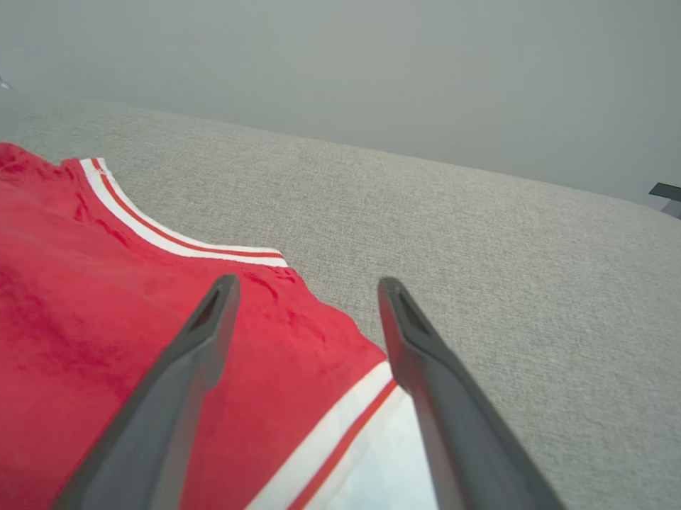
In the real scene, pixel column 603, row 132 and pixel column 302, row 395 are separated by 23 inches, point to point.
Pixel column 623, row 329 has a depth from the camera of 8 inches.
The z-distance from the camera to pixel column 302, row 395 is 5 inches.
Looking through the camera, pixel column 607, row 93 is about 19 inches away.
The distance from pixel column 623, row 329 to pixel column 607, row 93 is 16 inches.
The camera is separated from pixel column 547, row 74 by 19 inches.
